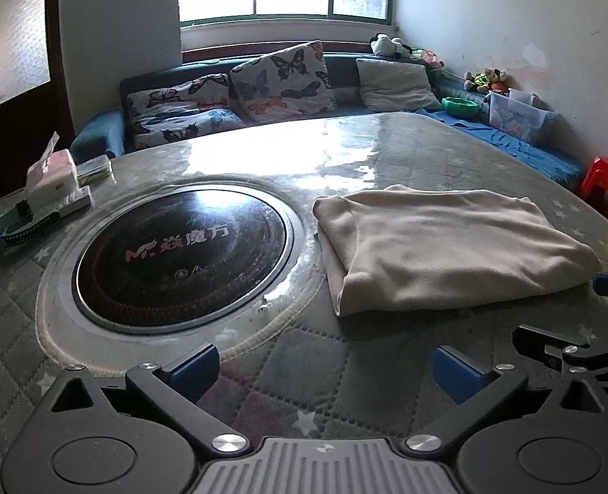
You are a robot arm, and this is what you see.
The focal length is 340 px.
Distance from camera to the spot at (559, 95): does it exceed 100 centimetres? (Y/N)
Y.
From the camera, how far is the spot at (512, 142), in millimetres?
Around 1627 millimetres.
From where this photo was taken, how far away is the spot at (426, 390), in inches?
Around 7.2 inches.
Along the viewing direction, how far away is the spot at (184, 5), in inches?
Around 82.0 inches.
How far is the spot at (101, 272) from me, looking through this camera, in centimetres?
Around 28.8 centimetres.
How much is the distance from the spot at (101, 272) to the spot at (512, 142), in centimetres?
Around 206.2 centimetres.
